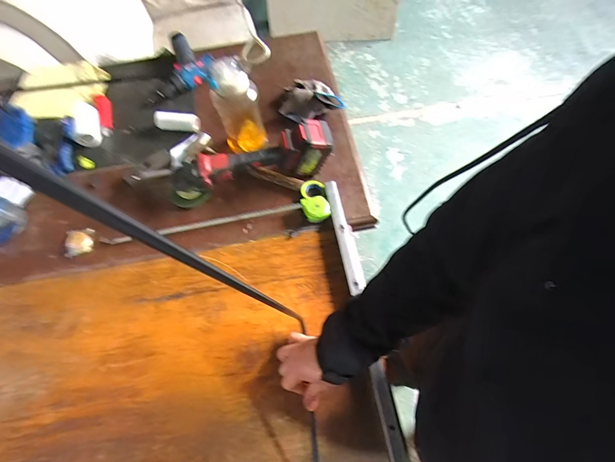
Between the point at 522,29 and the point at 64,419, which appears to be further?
the point at 522,29

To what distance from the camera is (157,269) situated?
718mm

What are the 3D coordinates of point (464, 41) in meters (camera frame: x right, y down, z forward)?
(1.076, -1.301, 2.211)

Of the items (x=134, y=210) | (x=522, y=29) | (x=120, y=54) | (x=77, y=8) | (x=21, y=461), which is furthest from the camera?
(x=522, y=29)

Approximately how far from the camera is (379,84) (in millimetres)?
2047

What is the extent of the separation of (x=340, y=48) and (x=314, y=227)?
1.990 m

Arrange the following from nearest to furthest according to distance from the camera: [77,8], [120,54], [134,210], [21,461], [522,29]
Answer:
[21,461] < [134,210] < [77,8] < [120,54] < [522,29]

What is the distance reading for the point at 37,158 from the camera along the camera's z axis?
2.842ft

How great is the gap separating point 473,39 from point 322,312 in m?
2.356

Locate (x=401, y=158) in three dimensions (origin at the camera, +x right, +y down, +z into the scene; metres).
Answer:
(0.514, -0.394, 1.760)

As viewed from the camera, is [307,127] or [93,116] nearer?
[307,127]

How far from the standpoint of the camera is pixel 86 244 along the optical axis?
2.404 ft

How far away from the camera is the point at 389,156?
1.783m

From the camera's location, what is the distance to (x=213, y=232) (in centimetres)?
74.8

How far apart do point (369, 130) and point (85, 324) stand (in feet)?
5.345

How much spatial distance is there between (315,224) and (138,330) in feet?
1.441

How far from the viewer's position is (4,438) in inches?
23.36

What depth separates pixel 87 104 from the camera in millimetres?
918

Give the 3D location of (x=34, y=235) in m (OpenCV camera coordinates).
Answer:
(-0.651, 0.012, 0.769)

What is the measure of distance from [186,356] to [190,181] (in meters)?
0.375

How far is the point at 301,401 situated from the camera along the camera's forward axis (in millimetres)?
595

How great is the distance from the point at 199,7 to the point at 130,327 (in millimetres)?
1887

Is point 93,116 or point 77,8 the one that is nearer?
point 93,116
